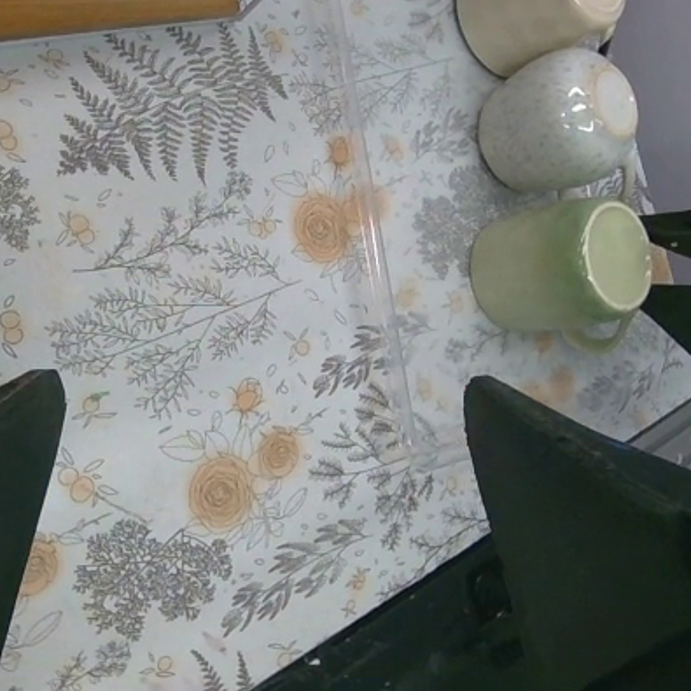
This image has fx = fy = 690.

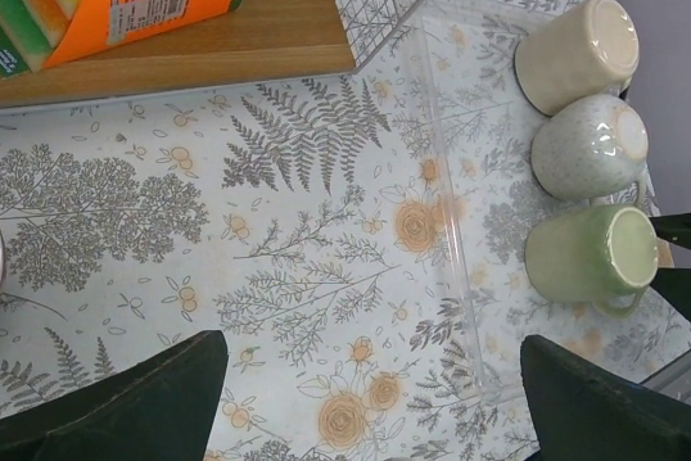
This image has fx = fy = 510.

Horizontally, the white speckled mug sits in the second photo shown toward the right.
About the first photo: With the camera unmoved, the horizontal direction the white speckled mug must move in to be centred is left.
